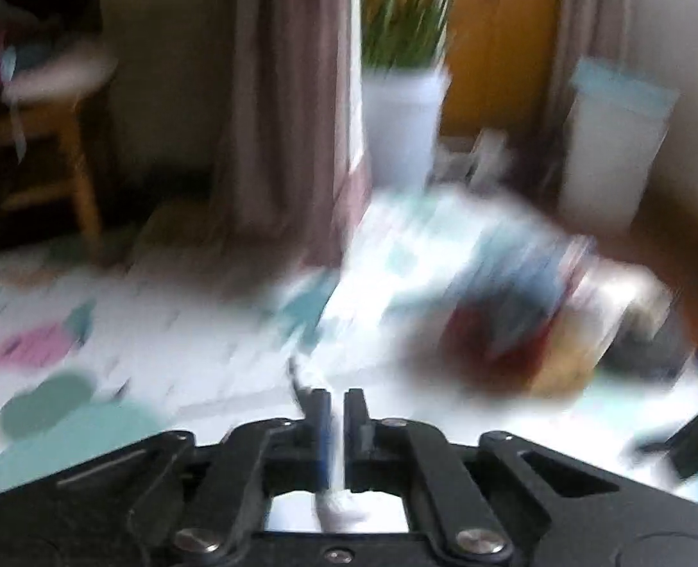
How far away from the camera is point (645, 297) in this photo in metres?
0.757

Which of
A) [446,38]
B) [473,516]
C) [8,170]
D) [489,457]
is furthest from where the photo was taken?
[446,38]

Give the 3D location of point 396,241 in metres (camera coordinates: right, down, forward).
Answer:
(0.116, -0.102, 1.158)

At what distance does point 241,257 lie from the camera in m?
1.081

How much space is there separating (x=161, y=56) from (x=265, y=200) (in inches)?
22.94

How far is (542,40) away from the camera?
1.594 m

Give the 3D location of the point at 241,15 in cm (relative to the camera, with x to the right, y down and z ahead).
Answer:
(-20.4, -51.6, 80.1)

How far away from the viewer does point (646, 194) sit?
5.051ft

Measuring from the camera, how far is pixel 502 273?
754mm

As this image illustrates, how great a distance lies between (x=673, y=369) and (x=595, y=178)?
785 mm

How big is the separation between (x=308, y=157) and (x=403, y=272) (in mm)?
372

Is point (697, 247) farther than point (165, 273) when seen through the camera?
Yes

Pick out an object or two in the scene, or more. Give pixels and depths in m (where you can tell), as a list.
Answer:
- white garment (336, 507)
- wooden chair (76, 156): 0.871 m

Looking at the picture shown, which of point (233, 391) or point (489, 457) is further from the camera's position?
point (233, 391)

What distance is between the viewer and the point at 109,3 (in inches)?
40.67

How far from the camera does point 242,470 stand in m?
0.080

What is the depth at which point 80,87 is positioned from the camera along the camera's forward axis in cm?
82.2

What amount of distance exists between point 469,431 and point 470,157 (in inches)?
42.36
